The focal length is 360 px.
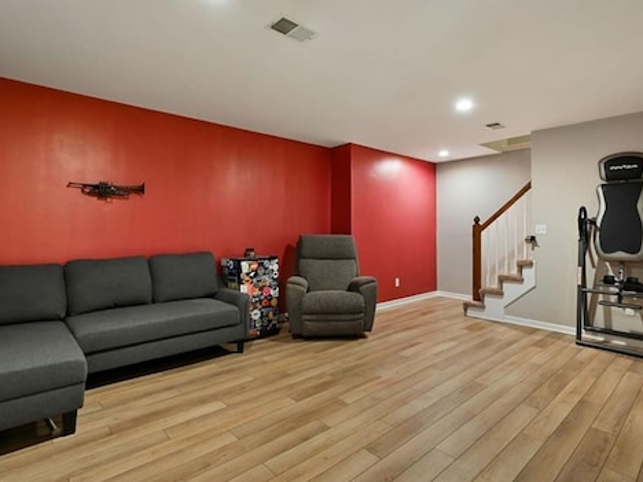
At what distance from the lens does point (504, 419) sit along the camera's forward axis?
2.37 metres

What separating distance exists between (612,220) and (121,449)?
484 centimetres

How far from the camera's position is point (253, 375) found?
3.14m

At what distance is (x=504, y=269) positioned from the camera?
552 cm

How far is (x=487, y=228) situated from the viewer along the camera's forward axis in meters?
5.36

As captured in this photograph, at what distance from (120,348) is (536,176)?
4.92 metres

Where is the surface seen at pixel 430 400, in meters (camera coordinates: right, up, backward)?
(0.81, -1.18, -2.65)

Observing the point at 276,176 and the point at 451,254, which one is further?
the point at 451,254

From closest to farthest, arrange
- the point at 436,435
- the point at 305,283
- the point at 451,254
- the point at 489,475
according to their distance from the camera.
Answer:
the point at 489,475, the point at 436,435, the point at 305,283, the point at 451,254

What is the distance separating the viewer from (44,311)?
2992mm

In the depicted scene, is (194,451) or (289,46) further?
(289,46)

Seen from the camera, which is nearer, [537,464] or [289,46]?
[537,464]

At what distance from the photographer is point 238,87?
10.7 ft

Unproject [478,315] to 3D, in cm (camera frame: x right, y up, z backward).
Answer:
(225, -105, -507)

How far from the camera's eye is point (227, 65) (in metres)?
2.83

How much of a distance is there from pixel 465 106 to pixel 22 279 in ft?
14.1

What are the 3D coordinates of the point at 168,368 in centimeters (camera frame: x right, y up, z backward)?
(-138, -115, -330)

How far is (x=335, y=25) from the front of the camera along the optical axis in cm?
224

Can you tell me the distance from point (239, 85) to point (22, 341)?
2.53 metres

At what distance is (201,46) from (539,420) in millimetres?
3445

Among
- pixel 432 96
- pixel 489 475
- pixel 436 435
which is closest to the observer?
pixel 489 475

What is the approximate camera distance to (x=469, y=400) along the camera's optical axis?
2643mm

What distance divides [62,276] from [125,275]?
48 centimetres
